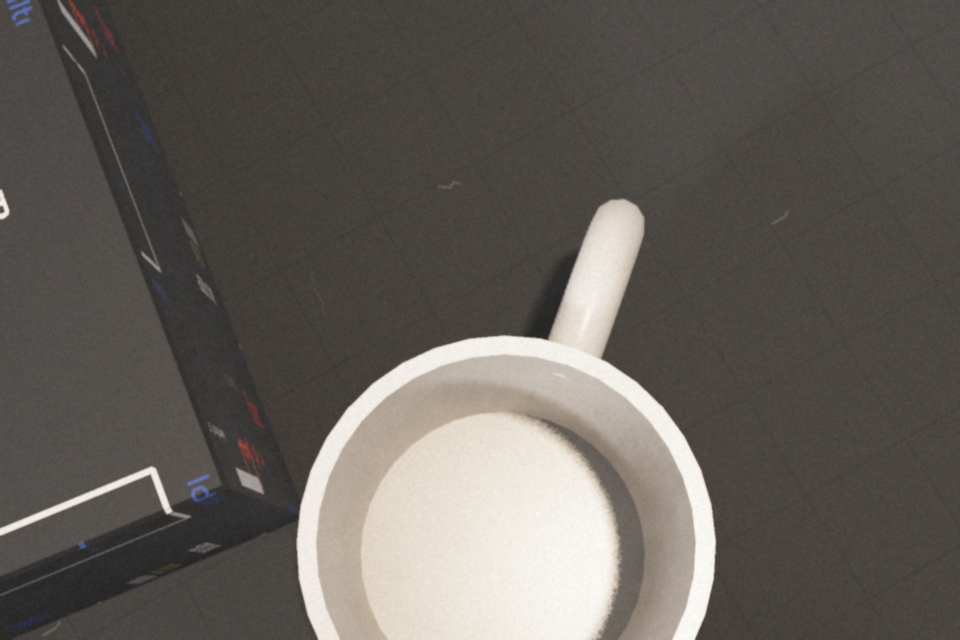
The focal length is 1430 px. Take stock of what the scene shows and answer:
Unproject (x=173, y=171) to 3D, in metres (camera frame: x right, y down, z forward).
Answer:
(-0.071, -0.035, 0.332)

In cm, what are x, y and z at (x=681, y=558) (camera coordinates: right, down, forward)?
(3.5, 4.2, 24.9)

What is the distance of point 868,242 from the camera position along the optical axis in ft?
1.074

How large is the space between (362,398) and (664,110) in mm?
131

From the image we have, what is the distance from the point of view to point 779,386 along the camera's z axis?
0.322m

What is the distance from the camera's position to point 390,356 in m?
0.324

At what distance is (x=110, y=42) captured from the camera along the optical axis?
0.312m

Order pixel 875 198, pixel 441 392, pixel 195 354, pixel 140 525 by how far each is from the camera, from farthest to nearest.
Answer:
pixel 875 198
pixel 441 392
pixel 195 354
pixel 140 525

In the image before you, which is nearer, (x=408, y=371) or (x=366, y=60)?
(x=408, y=371)

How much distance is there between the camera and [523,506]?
313mm

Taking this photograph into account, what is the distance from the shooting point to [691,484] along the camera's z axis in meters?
0.234

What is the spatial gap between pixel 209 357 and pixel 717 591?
0.125m

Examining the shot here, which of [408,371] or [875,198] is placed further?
[875,198]

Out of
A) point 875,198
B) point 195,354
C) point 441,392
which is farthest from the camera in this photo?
point 875,198

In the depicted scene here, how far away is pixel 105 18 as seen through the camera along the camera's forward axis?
0.322m

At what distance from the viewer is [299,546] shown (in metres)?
0.232

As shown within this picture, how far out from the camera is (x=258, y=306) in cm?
32.6

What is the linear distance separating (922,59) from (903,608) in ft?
0.416

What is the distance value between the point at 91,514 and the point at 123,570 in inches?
2.11

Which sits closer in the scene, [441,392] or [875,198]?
[441,392]

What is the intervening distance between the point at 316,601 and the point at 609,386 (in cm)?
5.9

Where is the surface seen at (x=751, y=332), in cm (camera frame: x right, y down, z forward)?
(6.2, 0.3, 32.4)

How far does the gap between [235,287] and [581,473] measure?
0.293 feet
